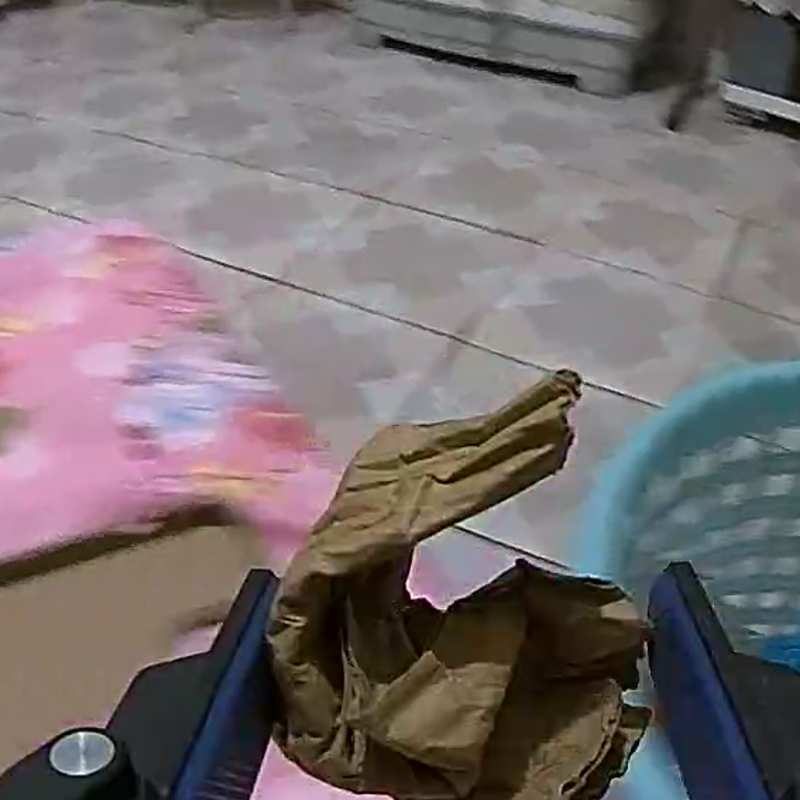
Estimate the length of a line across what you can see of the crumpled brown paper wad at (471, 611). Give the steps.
Physical size ≈ 4.8 cm
Opposite edges: (272, 621), (634, 604)
Apparent size = sqrt((634 - 272)^2 + (621 - 604)^2) = 362 px
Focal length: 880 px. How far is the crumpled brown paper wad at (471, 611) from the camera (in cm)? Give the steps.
Depth = focal length * physical size / apparent size = 880 * 4.8 / 362 = 11.7 cm
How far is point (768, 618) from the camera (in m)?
0.389
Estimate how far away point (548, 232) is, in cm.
142.5
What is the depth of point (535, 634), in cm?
11.4
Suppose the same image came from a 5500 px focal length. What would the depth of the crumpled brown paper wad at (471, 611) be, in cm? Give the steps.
Depth = focal length * physical size / apparent size = 5500 * 4.8 / 362 = 72.9 cm
